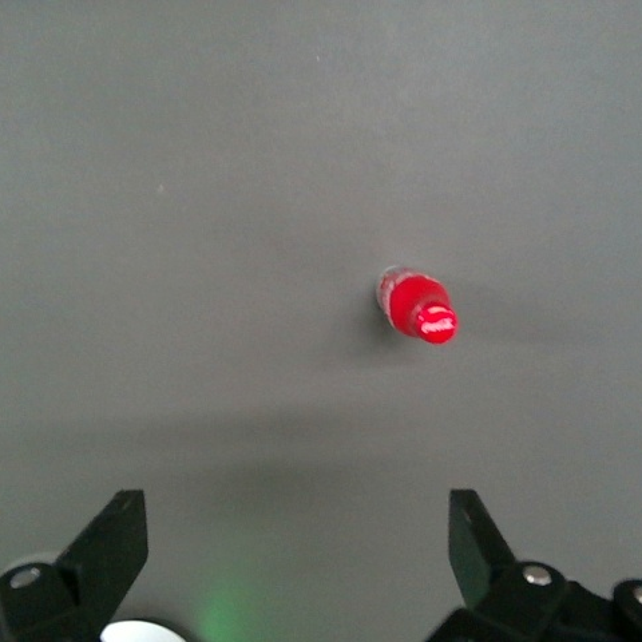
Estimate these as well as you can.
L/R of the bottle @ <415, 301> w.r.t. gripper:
right
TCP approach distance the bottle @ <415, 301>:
22.5 cm
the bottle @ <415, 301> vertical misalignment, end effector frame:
up by 4.0 cm
